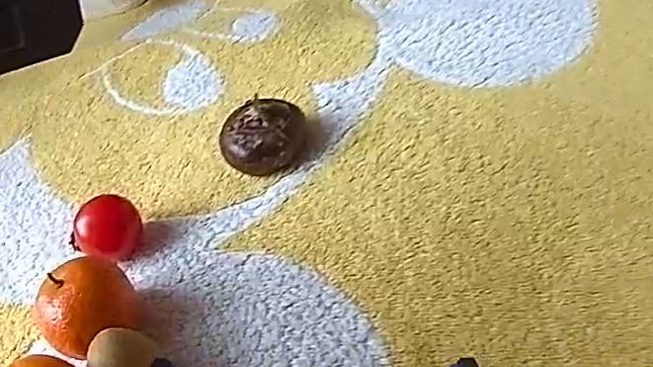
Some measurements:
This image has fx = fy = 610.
**Someone behind the camera is looking at the small yellowish round fruit at (x=120, y=356). Which way should they turn their head to see the dark brown round fruit at (x=263, y=137), left or right?**
Right

**If the picture loses rows of pixels from its bottom, does the small yellowish round fruit at (x=120, y=356) outlast the dark brown round fruit at (x=263, y=137)?**
No

